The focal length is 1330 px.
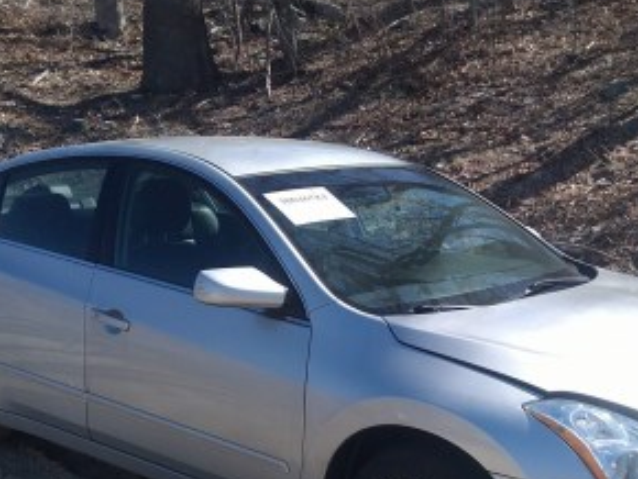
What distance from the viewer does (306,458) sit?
446 centimetres

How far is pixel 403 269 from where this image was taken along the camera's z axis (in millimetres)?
4897

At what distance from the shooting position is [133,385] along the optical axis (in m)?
5.10

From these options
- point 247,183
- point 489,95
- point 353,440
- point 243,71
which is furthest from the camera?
point 243,71

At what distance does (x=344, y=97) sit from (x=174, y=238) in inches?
379

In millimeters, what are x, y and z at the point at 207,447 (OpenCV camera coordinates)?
(-405, 757, 4818)

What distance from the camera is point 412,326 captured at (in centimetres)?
441

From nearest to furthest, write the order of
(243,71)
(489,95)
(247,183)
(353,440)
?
1. (353,440)
2. (247,183)
3. (489,95)
4. (243,71)

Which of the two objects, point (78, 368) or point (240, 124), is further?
point (240, 124)

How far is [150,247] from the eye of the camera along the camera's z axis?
5296 mm

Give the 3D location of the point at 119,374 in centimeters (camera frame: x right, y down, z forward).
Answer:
(-77, 52, 515)

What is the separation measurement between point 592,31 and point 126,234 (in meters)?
10.5

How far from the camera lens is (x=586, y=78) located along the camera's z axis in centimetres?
1349

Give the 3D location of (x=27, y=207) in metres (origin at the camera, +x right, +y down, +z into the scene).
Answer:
(-1.28, -0.14, 5.92)

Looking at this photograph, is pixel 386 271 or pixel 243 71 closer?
pixel 386 271

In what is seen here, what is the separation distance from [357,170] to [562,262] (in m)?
0.92

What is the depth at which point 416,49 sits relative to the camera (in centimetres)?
1568

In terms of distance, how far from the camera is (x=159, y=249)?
5259mm

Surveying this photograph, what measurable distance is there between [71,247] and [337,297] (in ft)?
4.84

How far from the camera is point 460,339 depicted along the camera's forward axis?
4.29m

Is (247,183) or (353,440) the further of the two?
(247,183)

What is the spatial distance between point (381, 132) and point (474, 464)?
9511 millimetres

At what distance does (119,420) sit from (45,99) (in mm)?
10950
